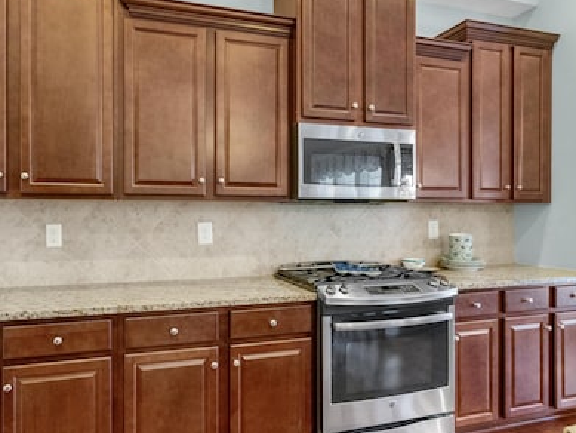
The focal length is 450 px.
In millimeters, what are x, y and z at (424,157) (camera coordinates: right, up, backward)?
(880, 383, -3019)

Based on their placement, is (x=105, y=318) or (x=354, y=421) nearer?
(x=105, y=318)

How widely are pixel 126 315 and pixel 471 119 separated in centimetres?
253

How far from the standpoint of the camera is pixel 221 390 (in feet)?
7.01

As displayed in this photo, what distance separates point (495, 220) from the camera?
3631 millimetres

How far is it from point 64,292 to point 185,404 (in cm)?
83

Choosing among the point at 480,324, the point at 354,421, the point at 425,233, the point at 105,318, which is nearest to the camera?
the point at 105,318

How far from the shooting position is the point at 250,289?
2.37 m

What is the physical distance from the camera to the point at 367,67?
265cm

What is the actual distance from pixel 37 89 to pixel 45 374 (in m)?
1.30

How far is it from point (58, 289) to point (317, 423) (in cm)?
150

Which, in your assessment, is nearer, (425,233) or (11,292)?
(11,292)

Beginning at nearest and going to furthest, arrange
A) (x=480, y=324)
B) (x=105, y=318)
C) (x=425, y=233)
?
(x=105, y=318) → (x=480, y=324) → (x=425, y=233)

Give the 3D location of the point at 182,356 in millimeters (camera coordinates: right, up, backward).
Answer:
(-487, -642, -2064)

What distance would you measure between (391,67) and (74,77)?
69.2 inches

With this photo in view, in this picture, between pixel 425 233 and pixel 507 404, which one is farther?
pixel 425 233

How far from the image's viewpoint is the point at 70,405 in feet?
6.21

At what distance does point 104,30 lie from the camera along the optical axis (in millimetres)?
2176

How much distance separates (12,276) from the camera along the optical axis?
2347mm

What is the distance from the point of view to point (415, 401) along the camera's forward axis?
2.47 metres

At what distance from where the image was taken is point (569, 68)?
328cm

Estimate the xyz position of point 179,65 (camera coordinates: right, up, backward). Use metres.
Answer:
(-0.57, 0.79, -2.35)

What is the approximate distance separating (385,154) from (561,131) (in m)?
1.48
